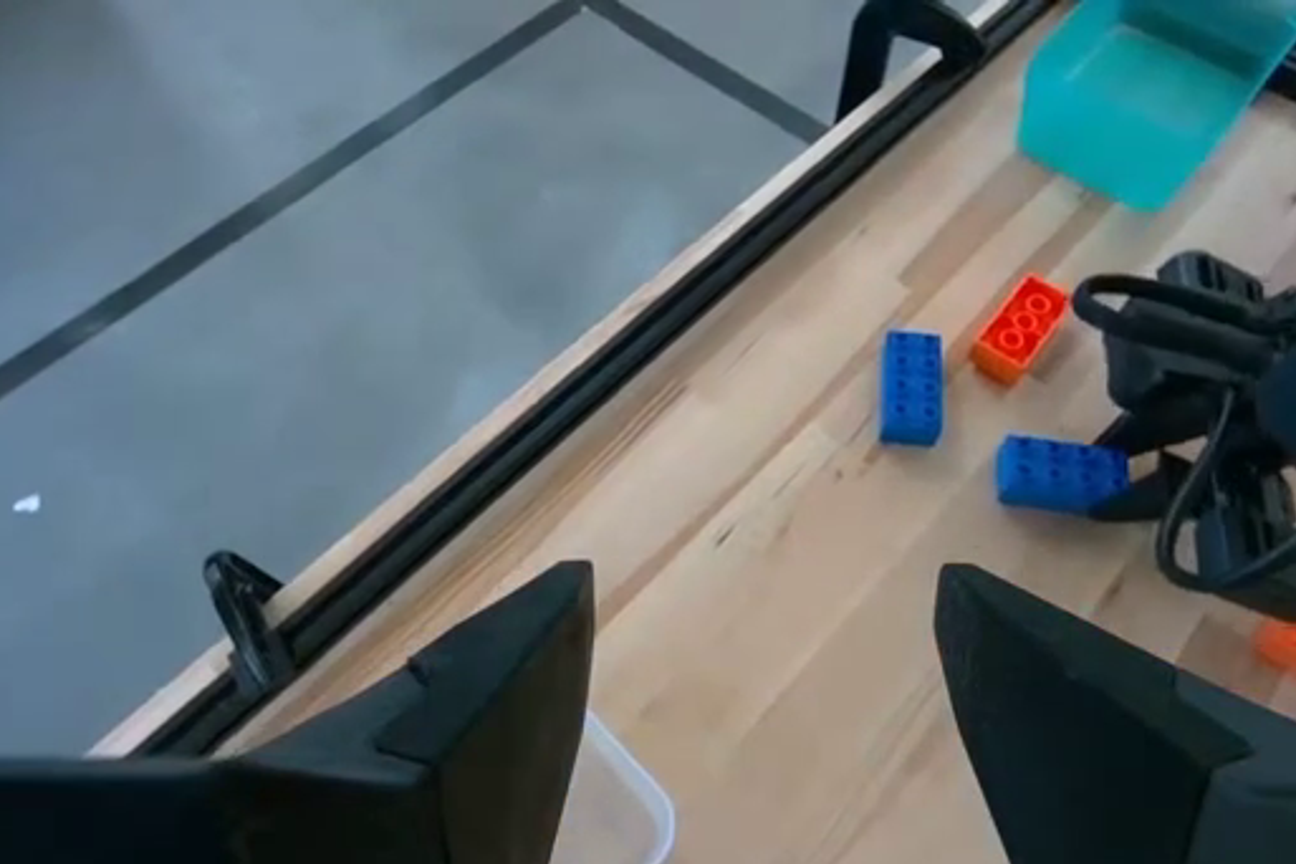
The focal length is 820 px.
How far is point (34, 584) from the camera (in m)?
1.398
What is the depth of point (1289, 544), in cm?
28.3
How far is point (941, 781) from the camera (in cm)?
37.8
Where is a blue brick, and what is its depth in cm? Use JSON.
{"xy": [1057, 476], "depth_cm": 42.6}
